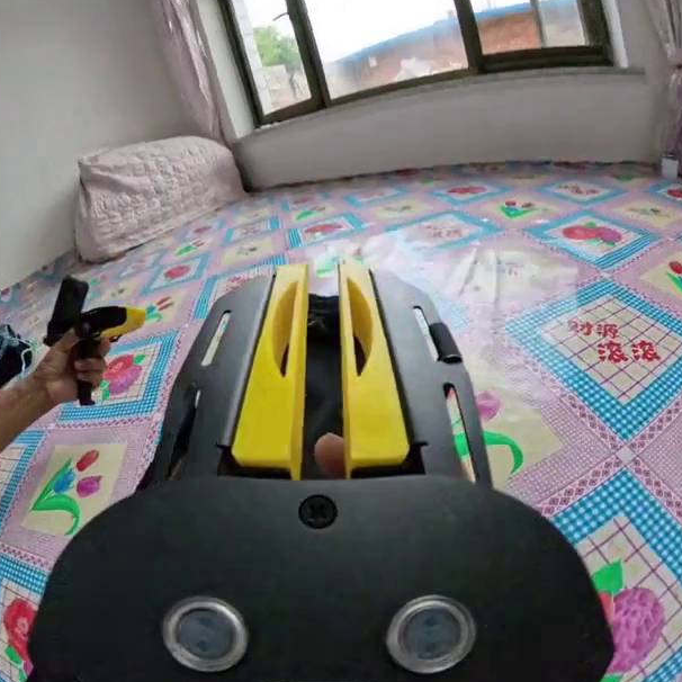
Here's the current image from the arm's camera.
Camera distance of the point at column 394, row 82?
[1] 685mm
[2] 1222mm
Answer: [2] 1222mm
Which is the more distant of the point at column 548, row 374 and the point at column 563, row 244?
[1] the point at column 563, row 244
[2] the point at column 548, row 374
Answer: [1] the point at column 563, row 244
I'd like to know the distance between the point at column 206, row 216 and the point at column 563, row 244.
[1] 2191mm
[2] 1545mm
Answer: [2] 1545mm
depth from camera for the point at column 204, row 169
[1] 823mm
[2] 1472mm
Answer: [2] 1472mm
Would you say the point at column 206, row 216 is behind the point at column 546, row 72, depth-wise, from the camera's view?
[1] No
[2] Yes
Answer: [2] Yes
